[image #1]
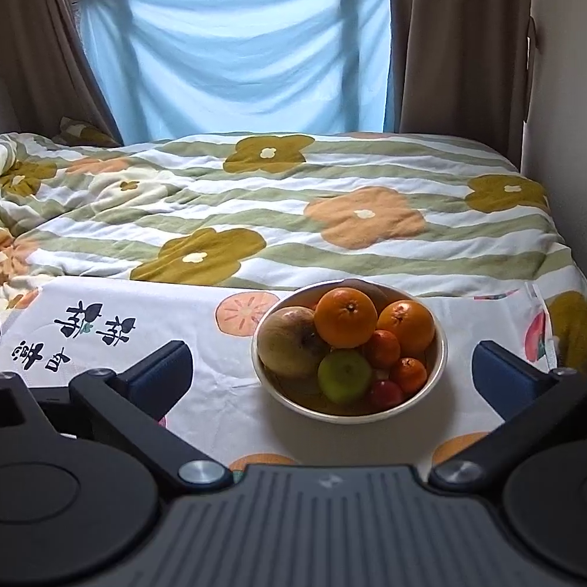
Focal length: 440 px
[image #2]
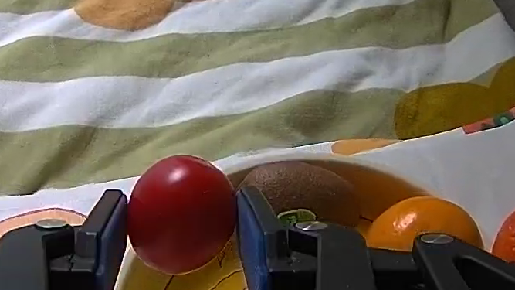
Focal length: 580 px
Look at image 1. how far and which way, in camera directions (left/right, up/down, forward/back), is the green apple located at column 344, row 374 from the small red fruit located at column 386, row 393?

39 mm left, then 18 mm up, then 4 mm forward

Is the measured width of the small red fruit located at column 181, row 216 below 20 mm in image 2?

No

